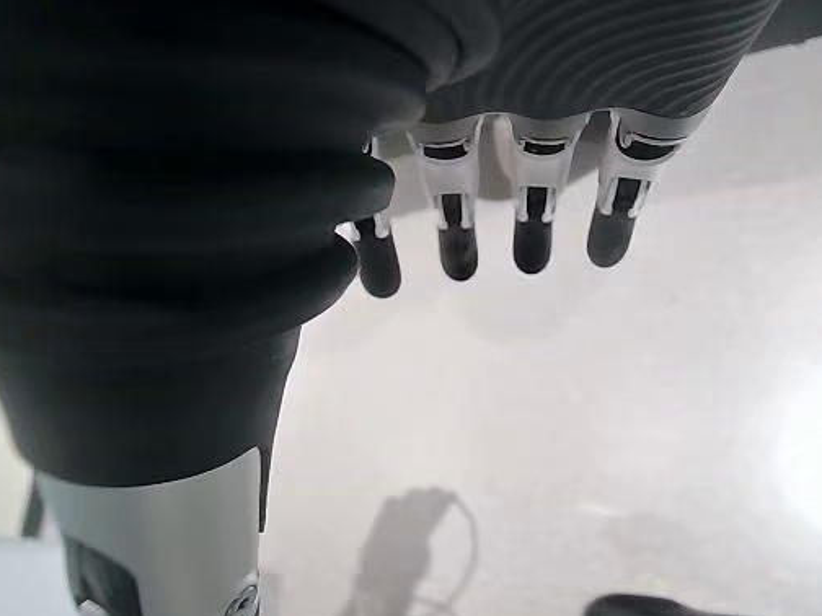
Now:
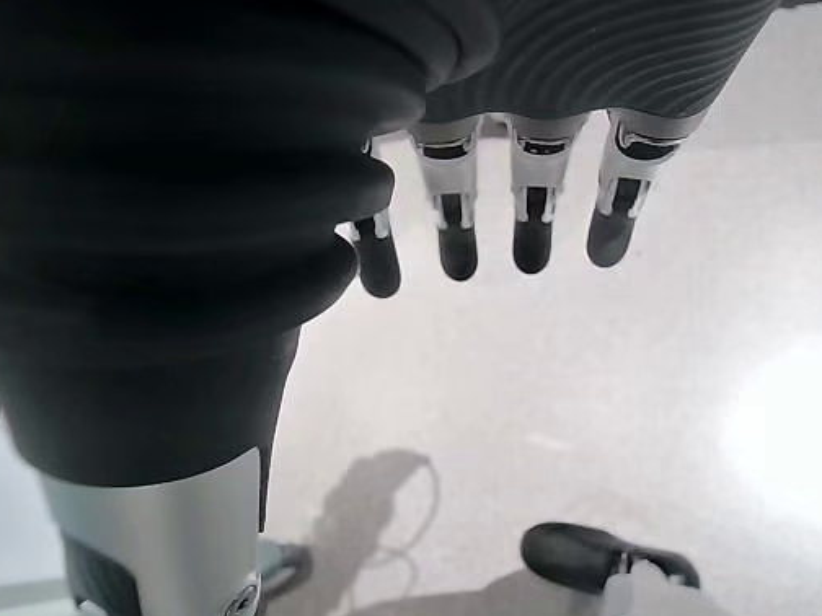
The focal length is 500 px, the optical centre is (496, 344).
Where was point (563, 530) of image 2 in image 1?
[629, 604]
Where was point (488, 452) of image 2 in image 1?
[536, 519]
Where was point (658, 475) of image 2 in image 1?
[721, 533]
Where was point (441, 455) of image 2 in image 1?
[487, 526]
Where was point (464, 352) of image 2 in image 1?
[501, 415]
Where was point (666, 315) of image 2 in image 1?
[709, 361]
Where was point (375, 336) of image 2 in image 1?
[409, 405]
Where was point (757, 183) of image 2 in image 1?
[787, 218]
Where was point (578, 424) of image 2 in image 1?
[628, 483]
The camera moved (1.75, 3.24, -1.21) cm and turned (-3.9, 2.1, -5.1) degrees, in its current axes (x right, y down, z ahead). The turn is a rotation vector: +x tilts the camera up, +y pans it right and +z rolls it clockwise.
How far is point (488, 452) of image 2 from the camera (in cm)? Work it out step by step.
Same point in image 1: (536, 519)
Lens distortion: small
With the camera's turn undone = (536, 519) rotated by (3.9, -2.1, 5.1) degrees = (503, 483)
Parallax in y = 483 - 452 = 31 px
Pixels from centre = 483 - 344 = 139 px
Depth = (focal length * move down - pixels from centre * move ahead) / parallax = (500 * 3.24 - 139 * (-1.21)) / 31 = (1620 - (-168.19)) / 31 = 1788.19 / 31 = 57.7 cm
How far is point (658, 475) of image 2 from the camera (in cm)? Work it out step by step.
Same point in image 1: (721, 533)
Lens distortion: small
With the camera's turn undone = (721, 533) rotated by (3.9, -2.1, 5.1) degrees = (679, 510)
Parallax in y = 510 - 475 = 35 px
Pixels from centre = 510 - 344 = 166 px
Depth = (focal length * move down - pixels from centre * move ahead) / parallax = (500 * 3.24 - 166 * (-1.21)) / 35 = (1620 - (-200.86)) / 35 = 1820.86 / 35 = 52.0 cm
